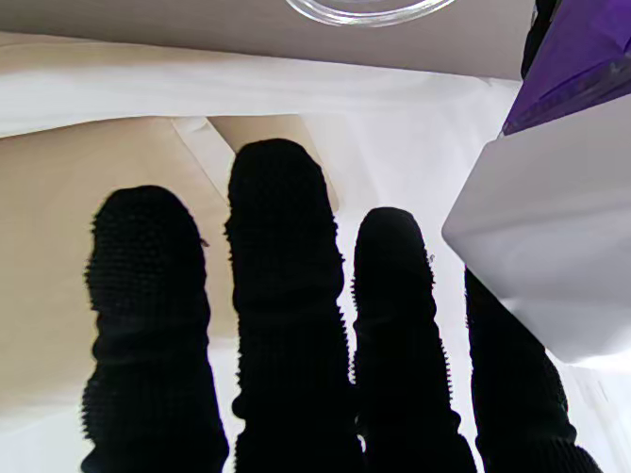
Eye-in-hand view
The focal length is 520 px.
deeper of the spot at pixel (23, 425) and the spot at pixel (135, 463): spot at pixel (23, 425)
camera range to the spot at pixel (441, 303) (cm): 52.1
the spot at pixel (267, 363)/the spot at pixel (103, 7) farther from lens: spot at pixel (103, 7)
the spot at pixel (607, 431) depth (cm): 55.3
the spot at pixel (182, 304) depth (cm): 8.6
